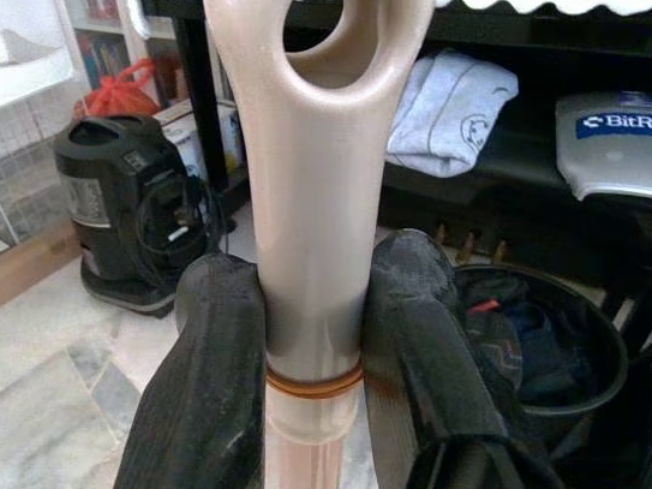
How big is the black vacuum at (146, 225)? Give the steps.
True size ≈ 46.8 cm
Edge pixels: (122, 116), (166, 314)
Apparent size = √((166 − 122)² + (314 − 116)²) = 203 px
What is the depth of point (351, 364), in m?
0.100
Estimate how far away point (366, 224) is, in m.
0.080
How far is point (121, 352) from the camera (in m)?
1.088
